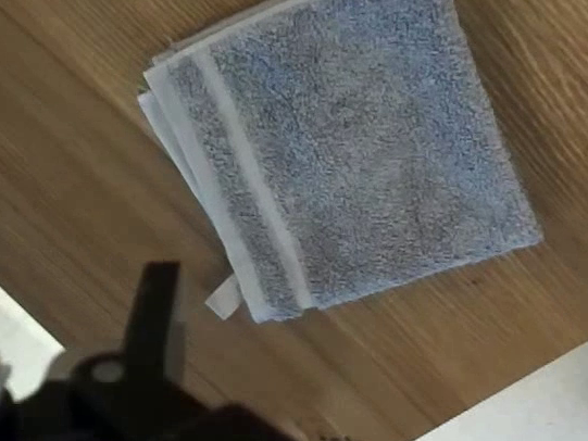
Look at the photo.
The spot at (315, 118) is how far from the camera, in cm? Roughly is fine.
43 centimeters
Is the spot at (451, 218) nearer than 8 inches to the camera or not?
Nope
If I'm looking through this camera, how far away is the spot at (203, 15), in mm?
454 millimeters
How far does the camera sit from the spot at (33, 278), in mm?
545 millimeters
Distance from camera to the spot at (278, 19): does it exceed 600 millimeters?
Nope
